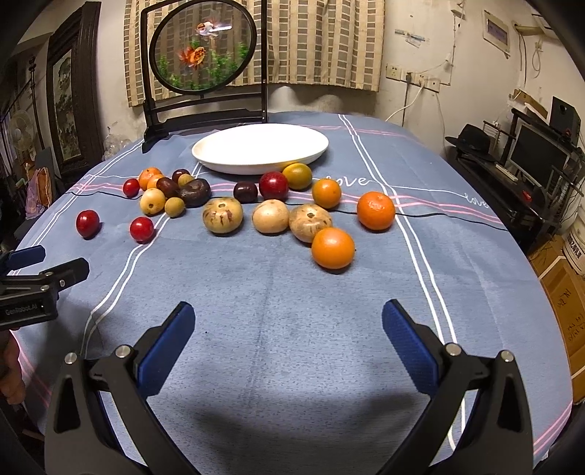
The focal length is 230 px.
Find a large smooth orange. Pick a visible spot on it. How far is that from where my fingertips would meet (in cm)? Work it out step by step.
Where the fingertips would meet: pixel (291, 300), depth ≈ 12.9 cm
Large smooth orange: pixel (325, 192), depth ≈ 26.0 cm
Ahead = object depth − fingertip depth = 26.0 − 12.9 = 13.1 cm
Right of the fingertips ≈ 4.2 cm
Down from the fingertips ≈ -9.2 cm
Straight-line distance = √(ahead² + right² + down²) = √(13.1² + 4.2² + (-9.2)²) = 16.5 cm
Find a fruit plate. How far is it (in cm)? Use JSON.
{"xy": [256, 149], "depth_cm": 42.7}
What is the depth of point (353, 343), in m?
0.149
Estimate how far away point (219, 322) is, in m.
0.162
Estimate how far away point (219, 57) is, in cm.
41.6
